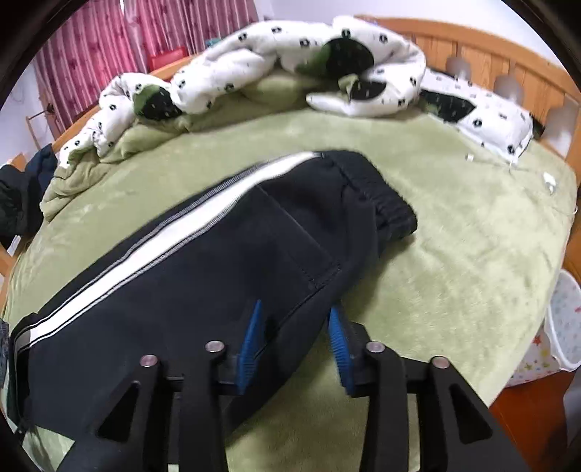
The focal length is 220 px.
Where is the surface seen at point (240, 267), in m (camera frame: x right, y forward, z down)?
(-0.050, 0.199, 0.018)

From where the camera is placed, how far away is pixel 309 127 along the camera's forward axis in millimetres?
444

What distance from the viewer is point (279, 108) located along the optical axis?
1.766 ft

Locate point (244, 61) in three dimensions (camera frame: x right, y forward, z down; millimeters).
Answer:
(-126, 408, -467)

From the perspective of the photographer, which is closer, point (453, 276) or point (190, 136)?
point (453, 276)

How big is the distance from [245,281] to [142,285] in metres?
0.132

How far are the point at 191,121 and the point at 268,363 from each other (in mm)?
660

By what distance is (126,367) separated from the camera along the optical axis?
0.509ft

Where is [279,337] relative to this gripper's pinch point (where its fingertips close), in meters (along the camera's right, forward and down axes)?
(-0.011, 0.006, 0.021)

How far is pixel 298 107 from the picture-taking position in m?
0.546

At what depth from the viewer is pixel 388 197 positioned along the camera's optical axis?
200mm

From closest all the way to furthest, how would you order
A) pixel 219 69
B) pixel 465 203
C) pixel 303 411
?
pixel 303 411, pixel 465 203, pixel 219 69

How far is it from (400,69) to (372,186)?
1.618 feet

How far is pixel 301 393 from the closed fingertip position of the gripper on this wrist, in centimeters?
7.6

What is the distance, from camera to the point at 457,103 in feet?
1.383

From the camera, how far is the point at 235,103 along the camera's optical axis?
522 mm

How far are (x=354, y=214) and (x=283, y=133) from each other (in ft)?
1.106

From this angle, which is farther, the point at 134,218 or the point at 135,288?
the point at 134,218

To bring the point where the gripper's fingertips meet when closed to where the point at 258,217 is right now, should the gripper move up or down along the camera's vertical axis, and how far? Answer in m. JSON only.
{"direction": "up", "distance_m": 0.066}

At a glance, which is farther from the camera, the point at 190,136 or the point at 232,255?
the point at 190,136

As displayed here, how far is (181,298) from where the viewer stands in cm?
19.5

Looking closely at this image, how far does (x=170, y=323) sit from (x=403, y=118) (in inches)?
24.71

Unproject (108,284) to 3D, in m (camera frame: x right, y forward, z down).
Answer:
(-0.247, 0.216, 0.049)

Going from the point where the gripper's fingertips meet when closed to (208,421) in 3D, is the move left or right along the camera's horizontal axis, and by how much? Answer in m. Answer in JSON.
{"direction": "left", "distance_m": 0.024}

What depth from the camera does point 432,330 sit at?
0.516ft

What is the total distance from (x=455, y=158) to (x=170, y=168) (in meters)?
0.589

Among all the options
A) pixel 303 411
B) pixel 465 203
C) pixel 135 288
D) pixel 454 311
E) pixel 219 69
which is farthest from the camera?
pixel 219 69
